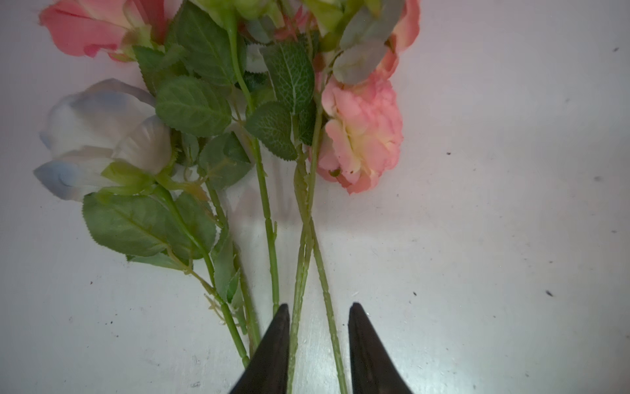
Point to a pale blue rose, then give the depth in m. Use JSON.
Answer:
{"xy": [98, 136], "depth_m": 0.125}

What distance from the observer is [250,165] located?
0.549 feet

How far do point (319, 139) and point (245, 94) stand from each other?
6.0cm

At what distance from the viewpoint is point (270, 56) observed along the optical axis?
0.388ft

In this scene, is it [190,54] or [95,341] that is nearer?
[190,54]

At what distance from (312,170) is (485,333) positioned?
16.0cm

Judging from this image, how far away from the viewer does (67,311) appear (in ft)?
0.581

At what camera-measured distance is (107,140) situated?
0.127 meters

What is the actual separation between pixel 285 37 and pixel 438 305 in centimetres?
20.4

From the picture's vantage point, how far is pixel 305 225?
0.516 feet

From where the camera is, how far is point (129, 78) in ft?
0.603

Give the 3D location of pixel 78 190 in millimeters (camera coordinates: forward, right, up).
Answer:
(135, -146, 1)

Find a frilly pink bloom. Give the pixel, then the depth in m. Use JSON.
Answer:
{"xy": [361, 136], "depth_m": 0.114}

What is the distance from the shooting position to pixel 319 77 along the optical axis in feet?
0.443

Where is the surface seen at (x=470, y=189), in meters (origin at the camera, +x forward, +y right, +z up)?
(0.160, 0.111, 0.003)

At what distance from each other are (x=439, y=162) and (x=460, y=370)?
13.8 cm

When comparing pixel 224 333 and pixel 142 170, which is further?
pixel 224 333

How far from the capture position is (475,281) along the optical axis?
15.6 cm
